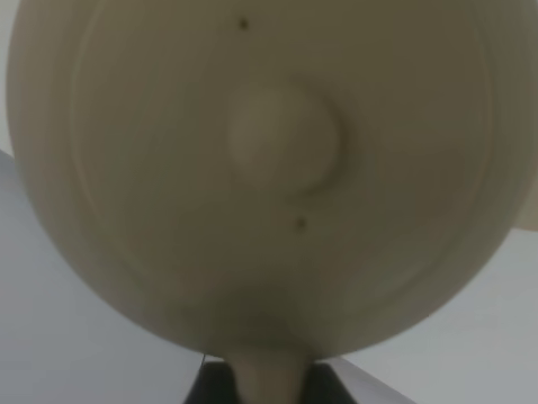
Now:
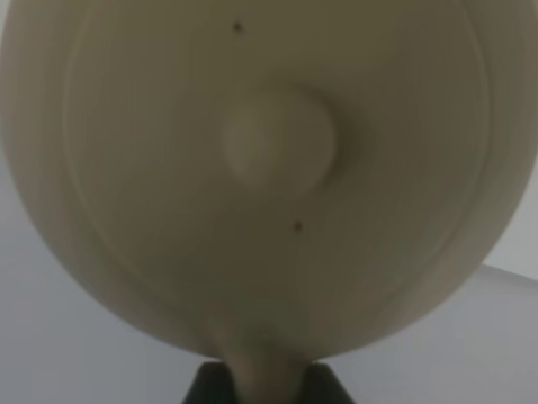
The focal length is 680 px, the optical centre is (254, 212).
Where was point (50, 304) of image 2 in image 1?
out of view
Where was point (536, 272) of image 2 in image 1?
[400, 385]
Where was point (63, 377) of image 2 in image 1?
out of view
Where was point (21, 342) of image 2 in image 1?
out of view
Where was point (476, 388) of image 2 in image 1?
out of view
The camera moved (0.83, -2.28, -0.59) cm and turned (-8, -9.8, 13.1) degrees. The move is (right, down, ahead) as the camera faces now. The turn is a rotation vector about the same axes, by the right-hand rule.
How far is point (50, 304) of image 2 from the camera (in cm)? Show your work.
Same point in image 1: out of view, so can't triangulate
Depth ≈ 37.8 cm
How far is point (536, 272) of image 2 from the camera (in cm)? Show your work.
Same point in image 1: (400, 385)
Lens distortion: small
Corrected for the turn = (400, 385) rotated by (8, 9.8, -13.1) degrees = (549, 242)
Parallax in y = 242 - 272 = -30 px
Pixels from centre = 242 - 212 = 30 px
Depth = (focal length * move down - pixels from centre * move ahead) / parallax = (680 * (-2.28) - 30 * (-0.59)) / (-30) = (-1550.4 - (-17.7)) / (-30) = -1532.7 / (-30) = 51.1 cm
